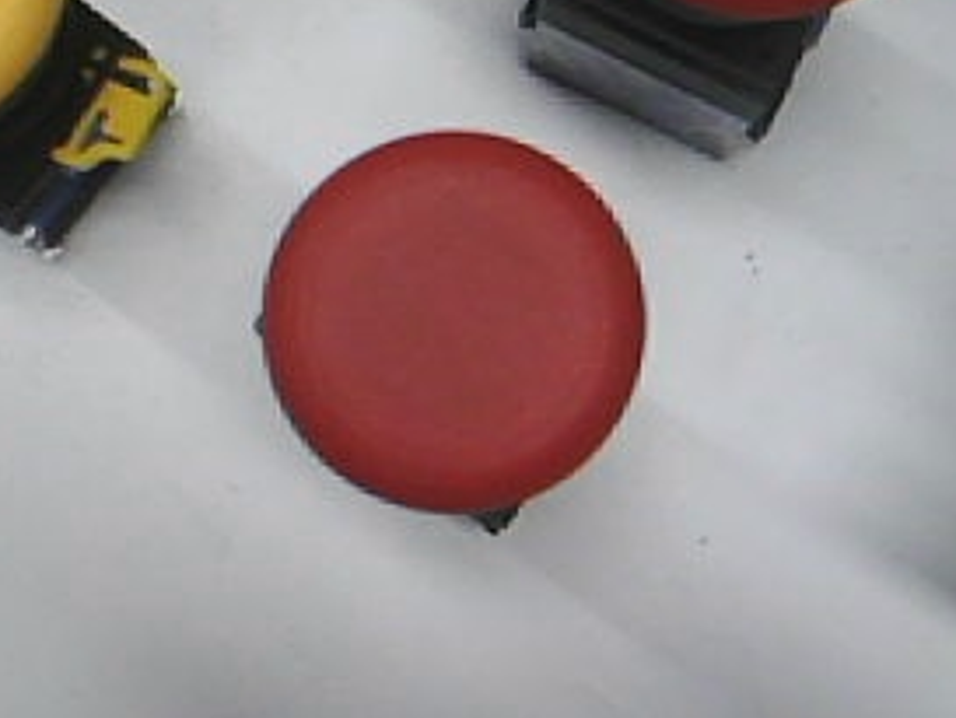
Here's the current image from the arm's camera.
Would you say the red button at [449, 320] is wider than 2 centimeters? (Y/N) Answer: Y
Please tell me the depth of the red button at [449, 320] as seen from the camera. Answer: roughly 16.7 centimeters
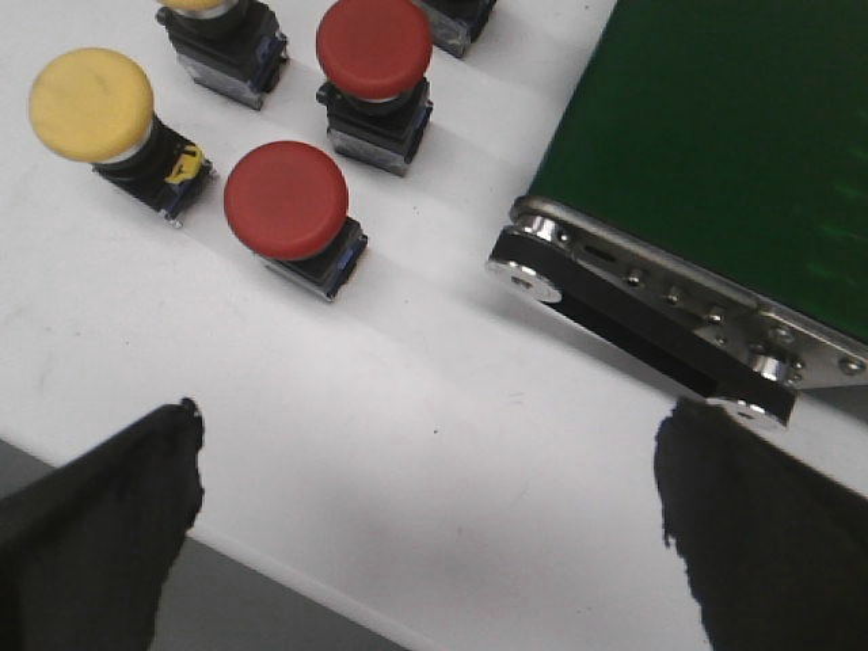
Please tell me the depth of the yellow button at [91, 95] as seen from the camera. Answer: roughly 20.9 centimeters
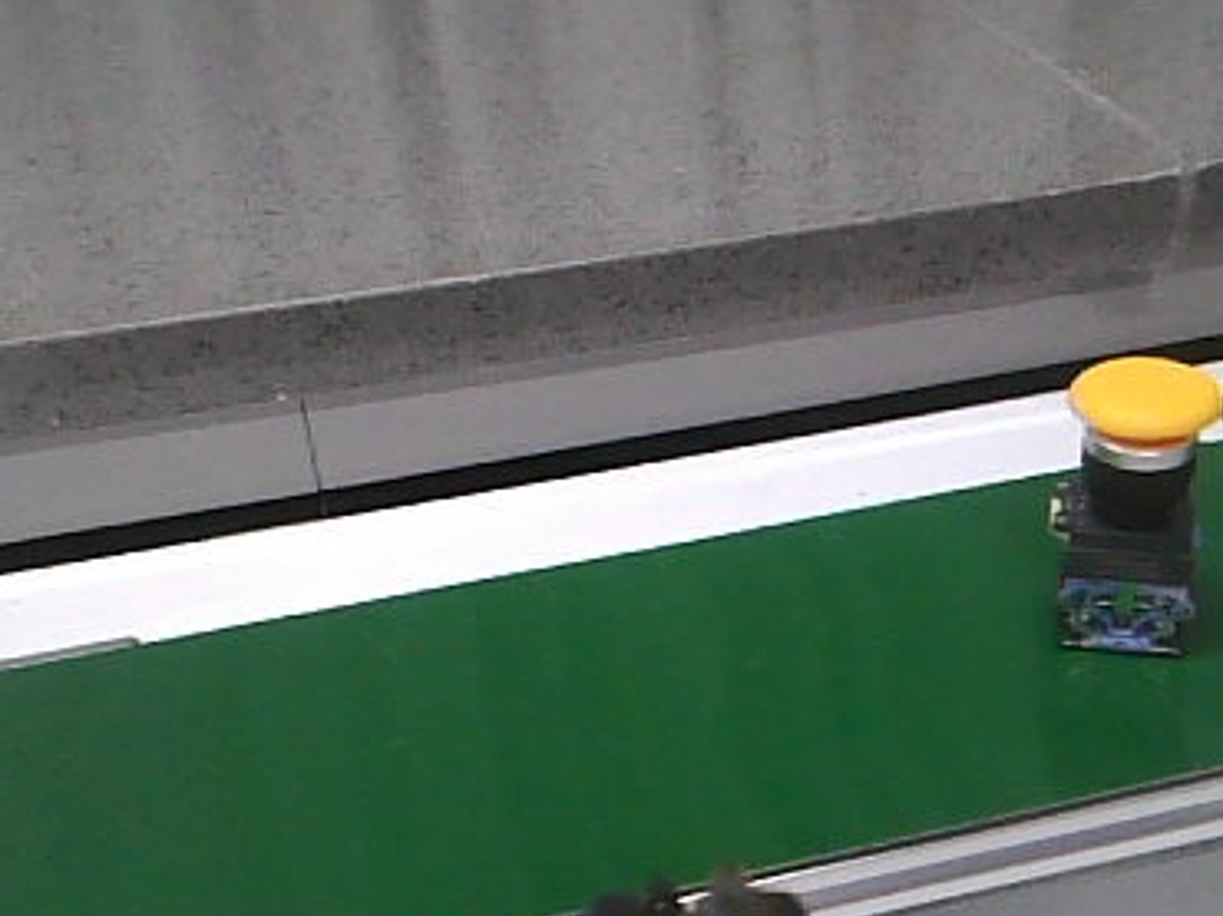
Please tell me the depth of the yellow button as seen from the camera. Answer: roughly 42.1 centimeters
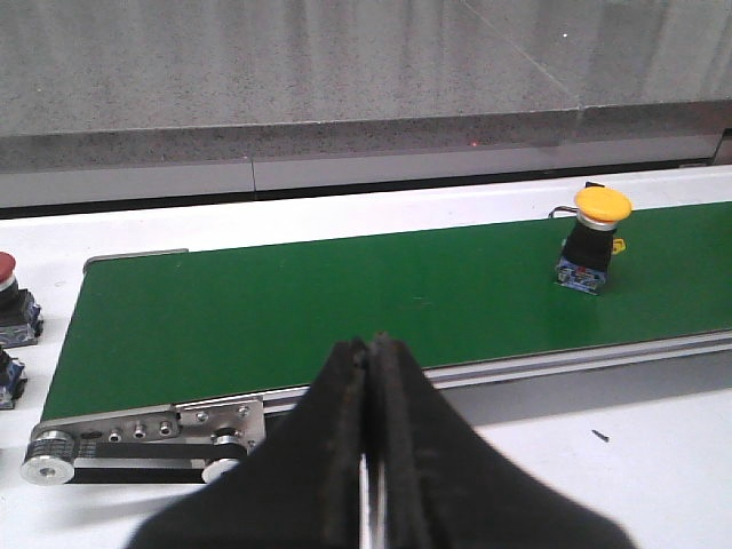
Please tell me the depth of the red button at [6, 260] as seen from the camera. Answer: roughly 43.1 centimeters
